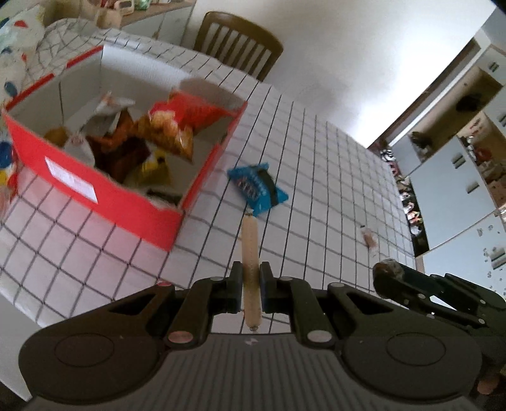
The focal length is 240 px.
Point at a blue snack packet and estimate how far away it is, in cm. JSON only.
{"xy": [257, 186], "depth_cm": 34.1}
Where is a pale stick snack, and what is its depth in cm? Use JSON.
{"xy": [252, 264], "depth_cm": 13.3}
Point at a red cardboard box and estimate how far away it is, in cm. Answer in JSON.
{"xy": [65, 99], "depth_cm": 25.3}
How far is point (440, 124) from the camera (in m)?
2.19
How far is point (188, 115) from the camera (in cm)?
23.9
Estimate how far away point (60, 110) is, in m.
0.26
